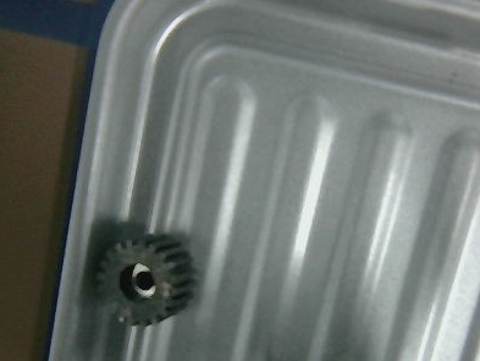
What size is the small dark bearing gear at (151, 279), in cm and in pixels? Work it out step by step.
Real size ≈ 2.2 cm
Opposite edges: (100, 292), (192, 269)
Size in pixels = √((192 - 100)² + (292 - 269)²) = 95 px
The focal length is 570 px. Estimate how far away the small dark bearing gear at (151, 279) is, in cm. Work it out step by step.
Distance from the camera = focal length × real size / size in pixels = 570 × 2.2 / 95 = 13.2 cm
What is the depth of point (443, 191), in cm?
14.4
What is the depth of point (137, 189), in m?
0.141
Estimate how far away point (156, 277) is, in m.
0.133
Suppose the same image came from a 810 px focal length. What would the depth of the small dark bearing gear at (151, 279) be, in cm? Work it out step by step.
Distance from the camera = focal length × real size / size in pixels = 810 × 2.2 / 95 = 18.8 cm
